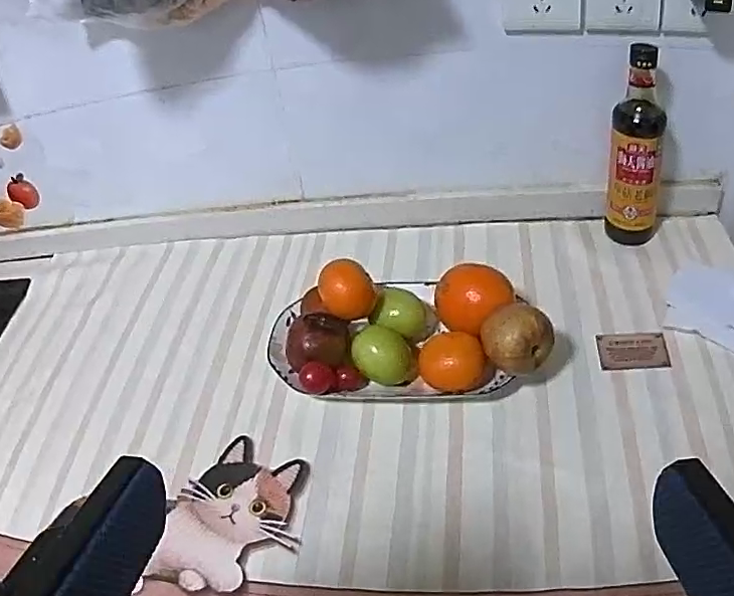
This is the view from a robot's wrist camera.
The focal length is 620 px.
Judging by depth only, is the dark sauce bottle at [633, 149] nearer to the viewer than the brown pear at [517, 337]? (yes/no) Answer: No
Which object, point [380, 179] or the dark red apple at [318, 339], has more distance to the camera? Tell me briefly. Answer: Point [380, 179], it's more distant.
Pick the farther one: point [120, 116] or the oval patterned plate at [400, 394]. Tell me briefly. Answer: It's point [120, 116].
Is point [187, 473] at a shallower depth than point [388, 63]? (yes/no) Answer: Yes
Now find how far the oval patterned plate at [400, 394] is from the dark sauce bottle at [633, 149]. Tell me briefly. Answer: approx 369 millimetres
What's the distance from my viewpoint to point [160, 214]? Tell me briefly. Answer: 849 millimetres.
